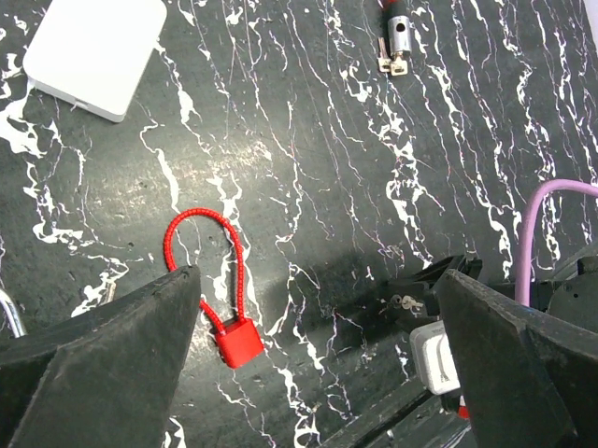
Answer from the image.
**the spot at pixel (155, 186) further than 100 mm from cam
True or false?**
True.

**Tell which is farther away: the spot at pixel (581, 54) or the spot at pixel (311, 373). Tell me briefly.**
It would be the spot at pixel (581, 54).

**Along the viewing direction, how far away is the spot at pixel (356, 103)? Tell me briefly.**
It's about 438 mm away.

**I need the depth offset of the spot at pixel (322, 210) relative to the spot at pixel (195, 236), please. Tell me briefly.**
Roughly 56 mm farther from the camera.

